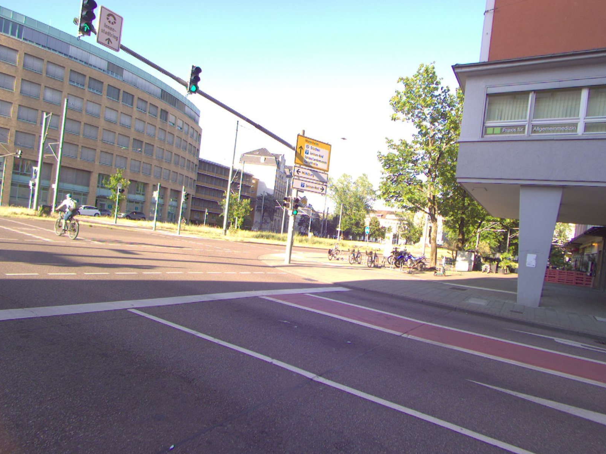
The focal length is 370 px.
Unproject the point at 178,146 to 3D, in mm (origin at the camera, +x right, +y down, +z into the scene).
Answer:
(-25940, -16080, 79745)

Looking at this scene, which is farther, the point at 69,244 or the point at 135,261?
the point at 69,244

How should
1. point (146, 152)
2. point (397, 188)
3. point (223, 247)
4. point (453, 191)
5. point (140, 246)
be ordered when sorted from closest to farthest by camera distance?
point (140, 246) → point (223, 247) → point (397, 188) → point (453, 191) → point (146, 152)

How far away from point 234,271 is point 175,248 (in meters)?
6.73

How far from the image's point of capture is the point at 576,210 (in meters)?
16.9

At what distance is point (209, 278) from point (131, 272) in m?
1.94

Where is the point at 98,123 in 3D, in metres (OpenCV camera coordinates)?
(-32.87, -15.98, 62.42)

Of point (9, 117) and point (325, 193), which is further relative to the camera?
point (9, 117)

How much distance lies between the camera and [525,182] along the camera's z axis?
1254 cm

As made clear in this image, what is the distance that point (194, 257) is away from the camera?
609 inches

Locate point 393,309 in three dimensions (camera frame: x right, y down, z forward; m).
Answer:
(2.36, 2.06, 9.56)

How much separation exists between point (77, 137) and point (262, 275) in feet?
196

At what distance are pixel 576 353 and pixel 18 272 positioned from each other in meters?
11.1

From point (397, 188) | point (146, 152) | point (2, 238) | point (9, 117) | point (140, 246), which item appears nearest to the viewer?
point (2, 238)

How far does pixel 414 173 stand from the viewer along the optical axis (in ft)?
89.2

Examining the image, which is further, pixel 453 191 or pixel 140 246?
pixel 453 191

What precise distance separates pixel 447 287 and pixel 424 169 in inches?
464

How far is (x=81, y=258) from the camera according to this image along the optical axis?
10678 millimetres

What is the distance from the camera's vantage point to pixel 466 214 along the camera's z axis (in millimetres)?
36477

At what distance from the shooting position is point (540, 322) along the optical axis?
9.81 meters

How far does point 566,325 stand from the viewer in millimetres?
9705

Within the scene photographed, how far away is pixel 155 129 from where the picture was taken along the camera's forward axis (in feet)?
237

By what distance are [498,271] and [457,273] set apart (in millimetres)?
13063
